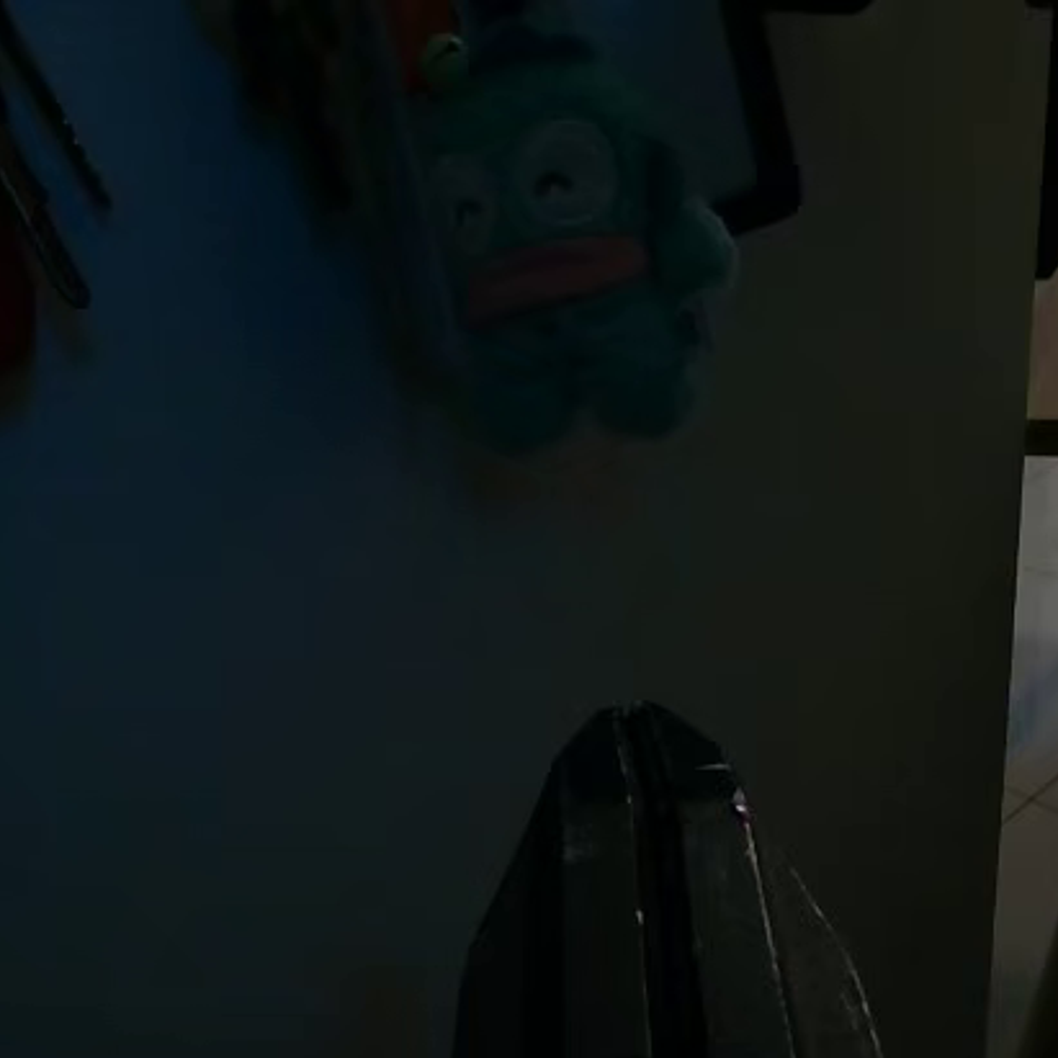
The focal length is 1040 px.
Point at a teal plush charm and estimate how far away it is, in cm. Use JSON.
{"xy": [583, 245], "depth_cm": 24.6}
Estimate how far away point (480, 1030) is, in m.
0.077
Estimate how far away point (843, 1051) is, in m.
0.071
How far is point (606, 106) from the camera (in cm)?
23.9
